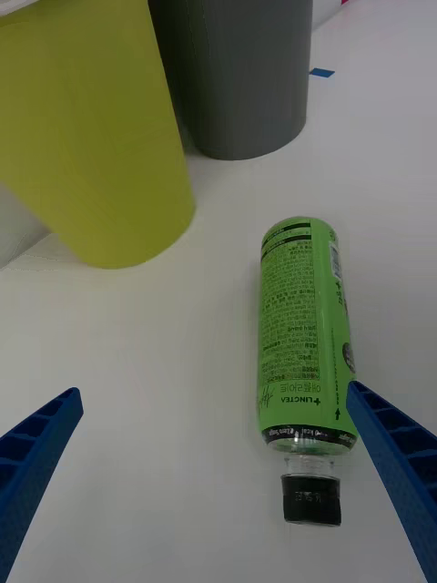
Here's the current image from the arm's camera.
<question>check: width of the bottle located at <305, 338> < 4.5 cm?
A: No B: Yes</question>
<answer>A: No</answer>
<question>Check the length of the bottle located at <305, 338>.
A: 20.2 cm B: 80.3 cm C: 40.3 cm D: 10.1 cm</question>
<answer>A: 20.2 cm</answer>
